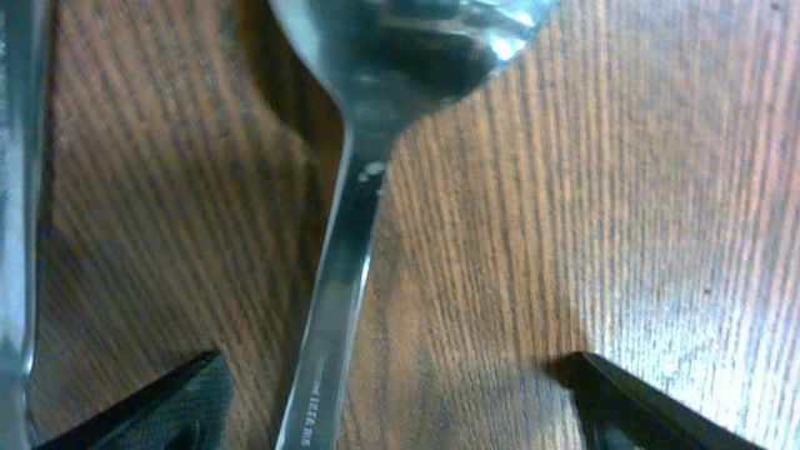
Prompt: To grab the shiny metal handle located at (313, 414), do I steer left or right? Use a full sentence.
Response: The lateral correction needed for the shiny metal handle located at (313, 414) is to the left.

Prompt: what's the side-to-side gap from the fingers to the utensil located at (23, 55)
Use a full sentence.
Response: To line the gripper up with the utensil located at (23, 55), it needs to move 0.06 m left.

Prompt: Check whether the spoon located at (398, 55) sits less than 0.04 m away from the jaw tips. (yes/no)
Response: No.

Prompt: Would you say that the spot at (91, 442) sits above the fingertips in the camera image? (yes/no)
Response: No.

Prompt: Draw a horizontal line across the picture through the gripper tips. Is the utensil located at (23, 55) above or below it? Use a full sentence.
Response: The utensil located at (23, 55) appears above the gripper tips in the picture.

